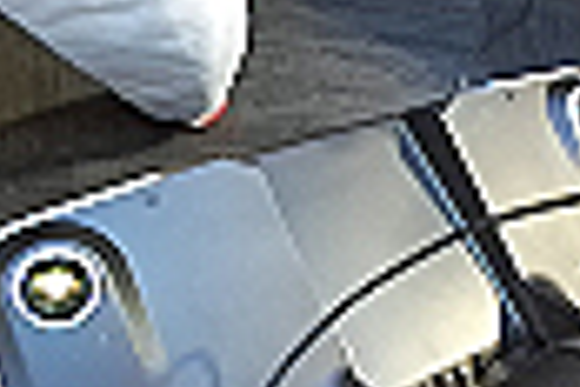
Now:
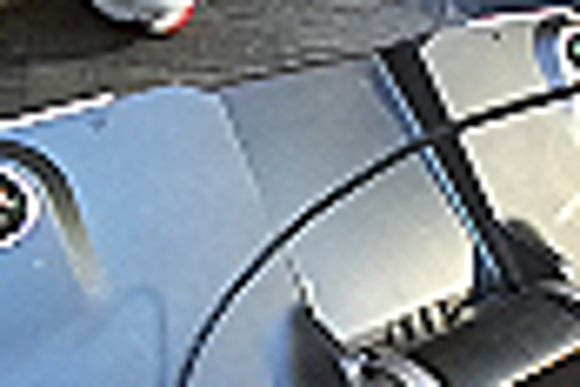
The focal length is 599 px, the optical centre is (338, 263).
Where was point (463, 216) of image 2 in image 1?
[490, 275]
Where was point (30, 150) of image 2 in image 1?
[89, 230]
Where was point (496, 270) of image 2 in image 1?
[522, 325]
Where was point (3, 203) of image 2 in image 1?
[69, 285]
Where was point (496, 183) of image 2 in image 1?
[518, 241]
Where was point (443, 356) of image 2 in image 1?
out of view
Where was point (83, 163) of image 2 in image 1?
[140, 241]
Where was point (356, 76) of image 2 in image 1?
[383, 140]
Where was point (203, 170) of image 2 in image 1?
[248, 242]
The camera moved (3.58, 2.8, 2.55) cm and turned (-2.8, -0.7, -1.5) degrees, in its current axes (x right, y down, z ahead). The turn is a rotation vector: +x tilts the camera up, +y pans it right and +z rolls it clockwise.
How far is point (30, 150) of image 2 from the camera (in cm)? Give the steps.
Match in image 1: (89, 230)
Lens distortion: small
Corrected for the turn = (89, 230) rotated by (2.8, 0.7, 1.5) degrees = (98, 194)
Disparity in x = 98 - 30 = 68 px
Pixels from centre = 98 - 338 = -240 px
Depth = (focal length × move right - pixels from centre × move ahead) / disparity = (599 × 3.58 - (-240) × 2.55) / 68 = (2144.42 - (-612)) / 68 = 2756.42 / 68 = 40.5 cm
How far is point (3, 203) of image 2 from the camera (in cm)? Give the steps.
Match in image 1: (69, 285)
Lens distortion: small
Corrected for the turn = (69, 285) rotated by (2.8, 0.7, 1.5) degrees = (78, 249)
Disparity in x = 78 - 3 = 75 px
Pixels from centre = 78 - 338 = -260 px
Depth = (focal length × move right - pixels from centre × move ahead) / disparity = (599 × 3.58 - (-260) × 2.55) / 75 = (2144.42 - (-663)) / 75 = 2807.42 / 75 = 37.4 cm
